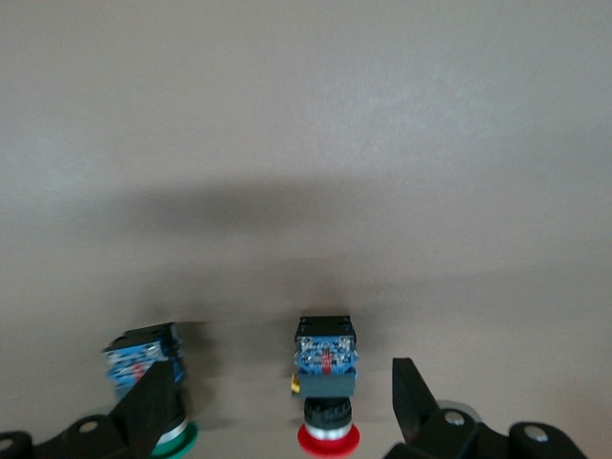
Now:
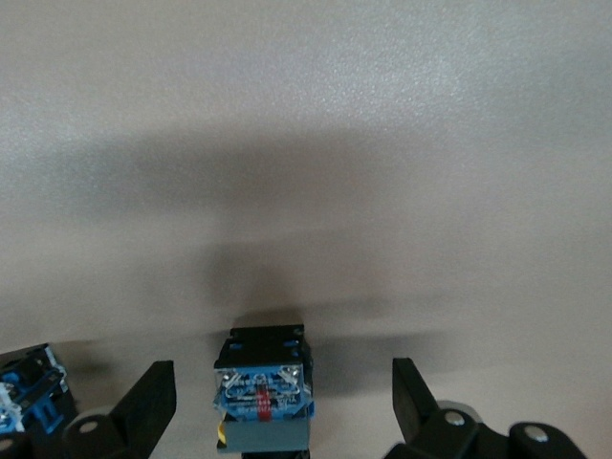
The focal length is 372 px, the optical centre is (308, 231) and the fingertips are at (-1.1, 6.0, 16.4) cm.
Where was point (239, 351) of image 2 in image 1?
[310, 328]
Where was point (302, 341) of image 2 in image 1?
[351, 324]
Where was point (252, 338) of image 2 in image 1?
[317, 321]
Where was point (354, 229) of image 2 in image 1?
[388, 240]
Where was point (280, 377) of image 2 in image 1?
[338, 344]
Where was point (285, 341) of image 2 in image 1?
[339, 324]
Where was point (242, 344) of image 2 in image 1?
[310, 325]
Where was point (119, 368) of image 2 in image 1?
[219, 343]
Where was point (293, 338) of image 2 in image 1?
[344, 322]
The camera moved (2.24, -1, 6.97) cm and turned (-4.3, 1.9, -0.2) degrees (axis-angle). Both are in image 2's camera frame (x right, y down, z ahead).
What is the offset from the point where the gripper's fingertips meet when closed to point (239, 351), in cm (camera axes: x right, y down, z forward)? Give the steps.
Same point in image 1: (310, 328)
Lens distortion: small
With the camera's turn undone = (310, 328) rotated by (4.3, -1.9, 0.2) degrees = (297, 299)
Shift in x = 297 - 239 = 58 px
Pixels from centre = 297 - 308 = -11 px
Depth = (focal length · move right - pixels from centre · move ahead) / shift = (372 · 2.24 - (-11) · 6.97) / 58 = (833.28 - (-76.67)) / 58 = 909.95 / 58 = 15.7 cm
Right of the camera = (x - centre x) · depth / focal length = (239 - 308) · 15.7 / 372 = -2.9 cm
Down from the camera = (y - centre y) · depth / focal length = (351 - 231) · 15.7 / 372 = 5.1 cm
From the fingertips = (right, down, depth) - fingertips = (-2.9, 5.1, 15.7) - (-1.1, 6.0, 16.4) = (-1.8, -0.9, -0.7) cm
Between the fingers? yes
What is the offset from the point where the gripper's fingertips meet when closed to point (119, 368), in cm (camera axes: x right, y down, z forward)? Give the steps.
Same point in image 1: (219, 343)
Lens distortion: small
With the camera's turn undone = (219, 343) rotated by (4.3, -1.9, 0.2) degrees = (207, 314)
Shift in x = 207 - 119 = 88 px
Pixels from centre = 207 - 308 = -101 px
Depth = (focal length · move right - pixels from centre · move ahead) / shift = (372 · 2.24 - (-101) · 6.97) / 88 = (833.28 - (-703.97)) / 88 = 1537.25 / 88 = 17.5 cm
Right of the camera ≈ -9.0 cm
Down from the camera ≈ 6.6 cm
From the fingertips = (right, down, depth) - fingertips = (-9.0, 6.6, 17.5) - (-1.1, 6.0, 16.4) = (-7.9, 0.6, 1.1) cm
Between the fingers? no
